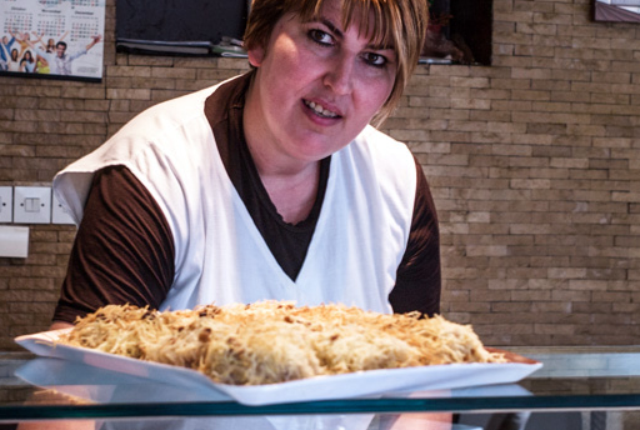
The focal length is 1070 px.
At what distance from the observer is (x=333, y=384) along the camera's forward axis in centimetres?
94

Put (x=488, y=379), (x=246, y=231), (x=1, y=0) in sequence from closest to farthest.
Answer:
(x=488, y=379) < (x=246, y=231) < (x=1, y=0)

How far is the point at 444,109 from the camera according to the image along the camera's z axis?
3889 millimetres

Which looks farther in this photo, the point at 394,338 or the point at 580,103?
the point at 580,103

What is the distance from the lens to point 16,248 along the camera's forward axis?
143 inches

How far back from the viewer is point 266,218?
1.57m

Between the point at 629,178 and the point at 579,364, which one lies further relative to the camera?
the point at 629,178

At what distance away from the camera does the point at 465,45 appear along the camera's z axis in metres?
4.05

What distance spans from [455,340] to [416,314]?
0.15 metres

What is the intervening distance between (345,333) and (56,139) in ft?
9.23

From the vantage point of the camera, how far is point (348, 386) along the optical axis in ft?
3.13

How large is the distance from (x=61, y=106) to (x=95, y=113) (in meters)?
0.12

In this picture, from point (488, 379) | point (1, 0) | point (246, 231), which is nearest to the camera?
point (488, 379)

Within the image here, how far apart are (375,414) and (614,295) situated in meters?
3.22

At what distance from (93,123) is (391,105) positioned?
2.21 m

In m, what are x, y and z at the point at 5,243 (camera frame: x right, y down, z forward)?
(-1.08, 0.10, 3.62)

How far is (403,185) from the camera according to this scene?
1.70m

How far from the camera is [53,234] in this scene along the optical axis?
12.0ft

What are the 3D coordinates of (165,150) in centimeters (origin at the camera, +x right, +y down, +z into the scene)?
(-22, -9, 154)

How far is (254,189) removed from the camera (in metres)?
1.58

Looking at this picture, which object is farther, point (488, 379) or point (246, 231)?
point (246, 231)

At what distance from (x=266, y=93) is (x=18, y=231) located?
88.6 inches

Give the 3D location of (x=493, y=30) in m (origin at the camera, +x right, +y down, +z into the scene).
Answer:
(0.64, -0.68, 3.92)
